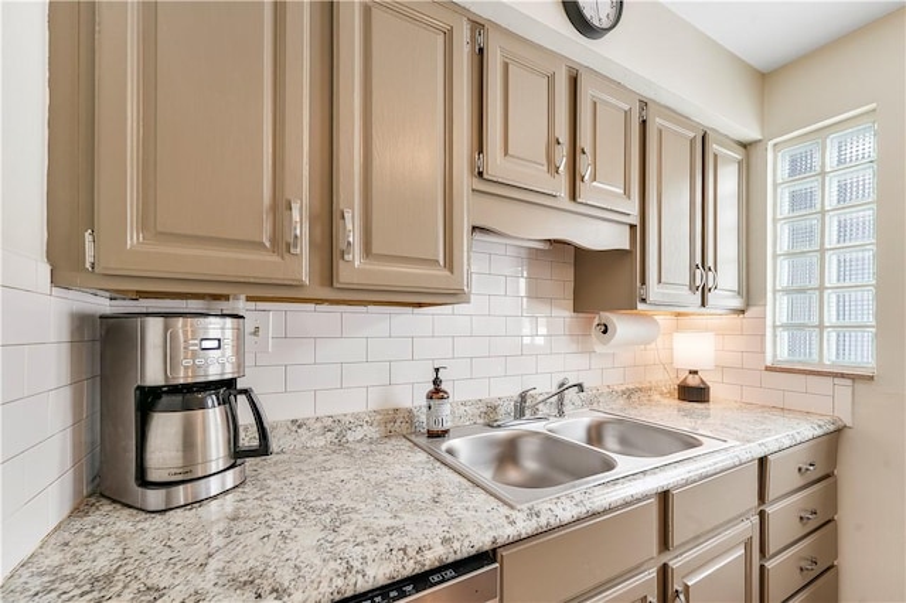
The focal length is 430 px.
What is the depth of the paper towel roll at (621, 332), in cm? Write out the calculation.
Opposite edges: (591, 332), (660, 332)
Physical size ≈ 30.9 cm
Size in the image = 660 - 591 = 69 px
Depth = focal length · physical size / size in the image = 430 · 30.9 / 69 = 192.6 cm
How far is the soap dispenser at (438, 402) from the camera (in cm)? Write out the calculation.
Opposite edges: (438, 366), (438, 437)
Physical size ≈ 23.7 cm
Size in the image = 437 - 366 = 71 px
Depth = focal length · physical size / size in the image = 430 · 23.7 / 71 = 143.5 cm
